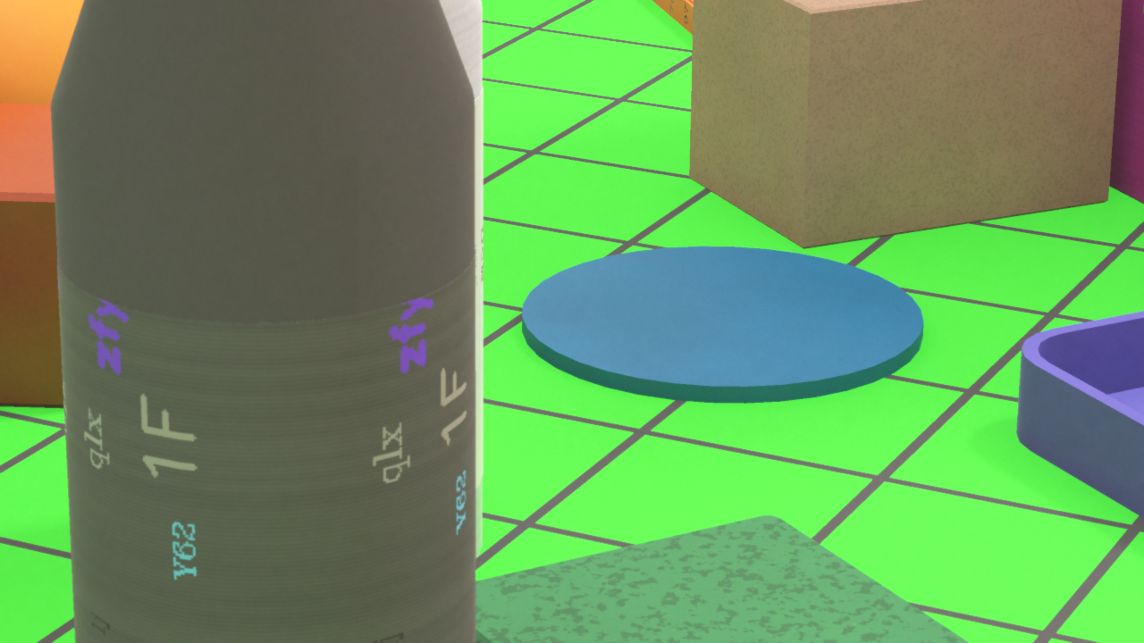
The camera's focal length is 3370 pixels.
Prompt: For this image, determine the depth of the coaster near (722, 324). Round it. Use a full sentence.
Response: The camera is separated from the coaster near (722, 324) by 78 cm.

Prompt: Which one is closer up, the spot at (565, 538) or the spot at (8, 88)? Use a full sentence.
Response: In the depth comparison of the spot at (565, 538) and the spot at (8, 88), the closer one is the spot at (565, 538).

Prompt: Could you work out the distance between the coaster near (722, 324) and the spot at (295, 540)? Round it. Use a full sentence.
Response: The direct distance between the coaster near (722, 324) and the spot at (295, 540) works out to 31 cm.

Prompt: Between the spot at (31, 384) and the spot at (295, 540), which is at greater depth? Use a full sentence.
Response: For the spot at (31, 384) versus the spot at (295, 540), the deeper object is the spot at (31, 384).

